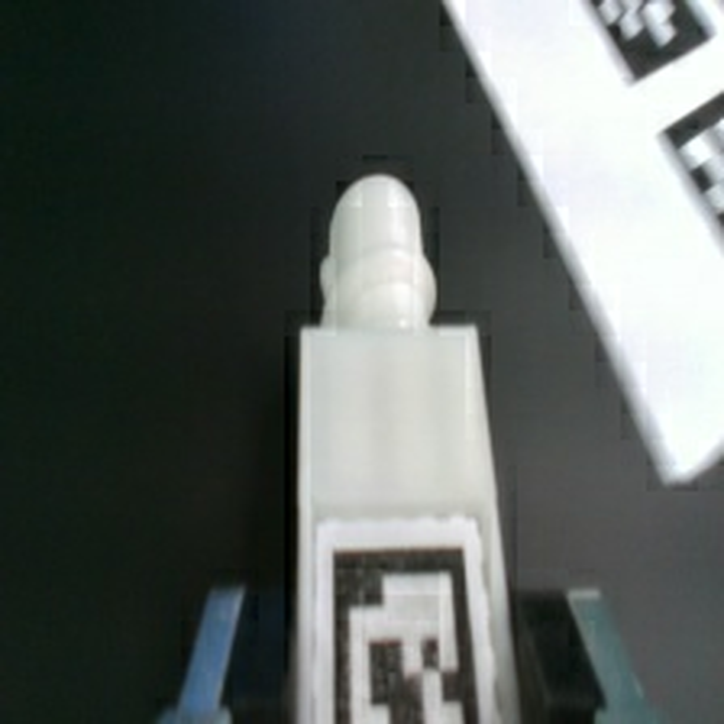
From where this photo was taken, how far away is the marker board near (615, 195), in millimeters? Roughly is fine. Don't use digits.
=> One hundred fifty-five millimetres
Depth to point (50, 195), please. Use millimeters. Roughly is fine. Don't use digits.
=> One hundred twenty-eight millimetres
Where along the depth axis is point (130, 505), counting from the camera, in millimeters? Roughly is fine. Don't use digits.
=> One hundred six millimetres
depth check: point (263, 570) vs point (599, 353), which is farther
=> Point (599, 353)
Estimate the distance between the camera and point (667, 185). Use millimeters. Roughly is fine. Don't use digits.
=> One hundred fifty-nine millimetres
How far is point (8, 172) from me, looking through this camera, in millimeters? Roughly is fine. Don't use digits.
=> One hundred twenty-eight millimetres
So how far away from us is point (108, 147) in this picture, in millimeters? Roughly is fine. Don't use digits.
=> One hundred thirty-five millimetres
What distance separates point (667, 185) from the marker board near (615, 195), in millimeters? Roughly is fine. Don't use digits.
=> Nineteen millimetres
